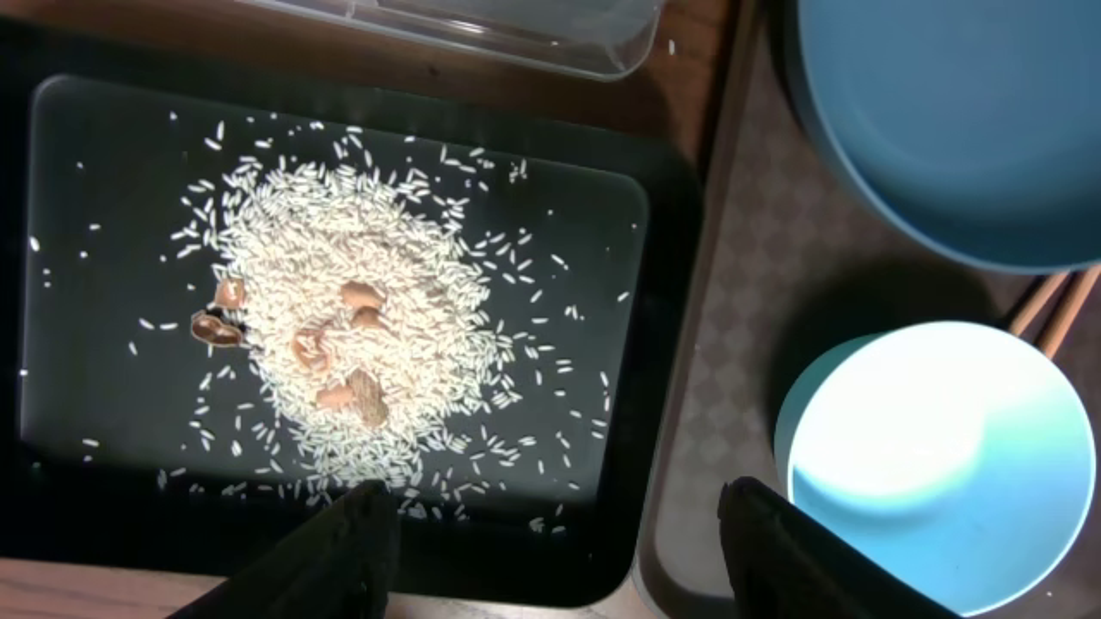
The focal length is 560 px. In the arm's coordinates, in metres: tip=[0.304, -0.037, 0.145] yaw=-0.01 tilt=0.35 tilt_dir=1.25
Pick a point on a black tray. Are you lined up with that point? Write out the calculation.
Black tray: at (90, 514)
Going straight down, the gripper lands at: (514, 345)
Offset right in the image: about -0.173 m
Offset up in the image: about -0.067 m
Image right, in the arm's axes = (cos(yaw), sin(yaw)) = (cos(-0.01), sin(-0.01)) = (1.000, -0.010)
Image up, in the arm's axes = (-sin(yaw), cos(yaw)) = (0.010, 1.000)
Move = offset right * image right + offset up * image up = -0.173 * (1.000, -0.010) + (-0.067) * (0.010, 1.000) = (-0.174, -0.065) m
Target = tip + move = (0.304, -0.037) + (-0.174, -0.065) = (0.130, -0.102) m
Length of the move = sqrt((-0.174)^2 + (-0.065)^2) = 0.186 m
Lined up (within 0.02 m)? 0.186 >= 0.02, so no
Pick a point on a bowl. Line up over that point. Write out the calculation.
Bowl: at (938, 461)
Going straight down, the gripper lands at: (514, 345)
Offset right in the image: about 0.198 m
Offset up in the image: about -0.055 m
Image right, in the arm's axes = (cos(yaw), sin(yaw)) = (cos(-0.01), sin(-0.01)) = (1.000, -0.010)
Image up, in the arm's axes = (-sin(yaw), cos(yaw)) = (0.010, 1.000)
Move = offset right * image right + offset up * image up = 0.198 * (1.000, -0.010) + (-0.055) * (0.010, 1.000) = (0.197, -0.057) m
Target = tip + move = (0.304, -0.037) + (0.197, -0.057) = (0.501, -0.094) m
Length of the move = sqrt(0.197^2 + (-0.057)^2) = 0.205 m
Lined up before moving (within 0.02 m)? 0.205 >= 0.02, so no
